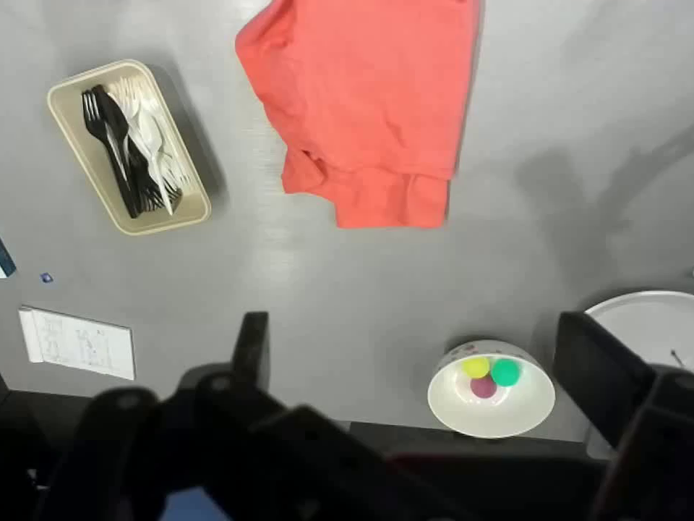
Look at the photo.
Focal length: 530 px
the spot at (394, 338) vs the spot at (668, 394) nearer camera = spot at (668, 394)
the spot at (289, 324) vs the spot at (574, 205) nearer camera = spot at (574, 205)
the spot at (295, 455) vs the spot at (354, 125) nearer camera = spot at (295, 455)
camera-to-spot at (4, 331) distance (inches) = 37.1
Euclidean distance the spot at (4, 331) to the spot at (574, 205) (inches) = 38.4
